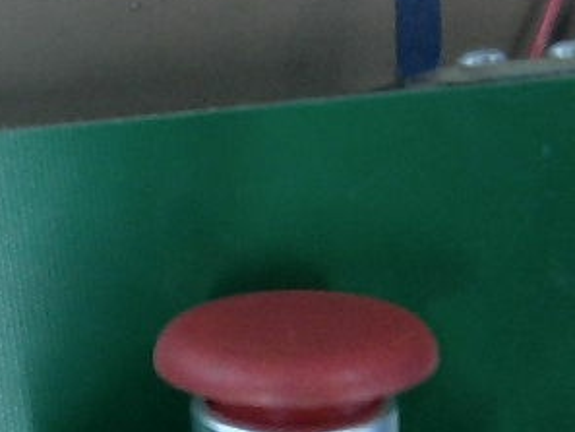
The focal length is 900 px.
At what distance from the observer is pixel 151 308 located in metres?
0.148

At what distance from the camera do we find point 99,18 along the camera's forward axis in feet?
0.694

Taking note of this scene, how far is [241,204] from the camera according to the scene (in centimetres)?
14.8

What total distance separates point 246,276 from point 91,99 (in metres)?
0.084

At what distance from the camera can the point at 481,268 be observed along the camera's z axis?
0.152m

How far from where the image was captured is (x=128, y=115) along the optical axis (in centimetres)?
21.4

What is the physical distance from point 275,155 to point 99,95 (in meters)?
0.080

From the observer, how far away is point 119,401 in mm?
149

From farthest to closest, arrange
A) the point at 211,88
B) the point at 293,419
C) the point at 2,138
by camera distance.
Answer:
1. the point at 211,88
2. the point at 2,138
3. the point at 293,419

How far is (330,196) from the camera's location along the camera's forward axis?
0.488 feet

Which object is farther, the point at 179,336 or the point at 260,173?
the point at 260,173

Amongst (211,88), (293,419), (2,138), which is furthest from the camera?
(211,88)

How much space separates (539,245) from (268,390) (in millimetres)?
59

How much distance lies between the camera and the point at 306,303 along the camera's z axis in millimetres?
134

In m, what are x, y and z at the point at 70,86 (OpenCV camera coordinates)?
(-0.051, -0.031, 0.212)

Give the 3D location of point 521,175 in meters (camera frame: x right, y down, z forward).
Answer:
(0.037, -0.006, 0.151)

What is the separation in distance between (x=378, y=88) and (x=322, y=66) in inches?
0.55

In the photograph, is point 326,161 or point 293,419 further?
point 326,161

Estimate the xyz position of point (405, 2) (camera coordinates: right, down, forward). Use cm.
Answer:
(2.7, -4.9, 21.7)

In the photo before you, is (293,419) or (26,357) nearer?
(293,419)

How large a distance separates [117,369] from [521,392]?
68 mm

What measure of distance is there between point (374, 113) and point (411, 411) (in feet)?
0.164

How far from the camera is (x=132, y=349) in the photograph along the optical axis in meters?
0.148
